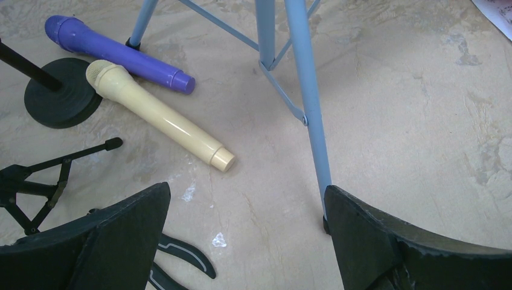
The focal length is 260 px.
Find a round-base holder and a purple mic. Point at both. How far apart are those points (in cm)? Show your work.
Round-base holder: pixel (60, 99), depth ≈ 36.1 cm
Purple mic: pixel (115, 52), depth ≈ 36.3 cm
Difference in the image plane ≈ 10.1 cm
Depth difference = 36.3 - 36.1 = 0.2 cm
Distance = sqrt(difference in the image plane^2 + depth difference^2) = sqrt(10.1^2 + 0.2^2) = 10.1 cm
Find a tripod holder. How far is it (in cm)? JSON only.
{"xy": [35, 189], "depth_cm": 29.3}
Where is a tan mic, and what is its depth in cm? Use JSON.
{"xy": [157, 114], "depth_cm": 32.9}
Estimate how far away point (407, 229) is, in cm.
8.3
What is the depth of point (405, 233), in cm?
7.9
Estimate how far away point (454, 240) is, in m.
0.07
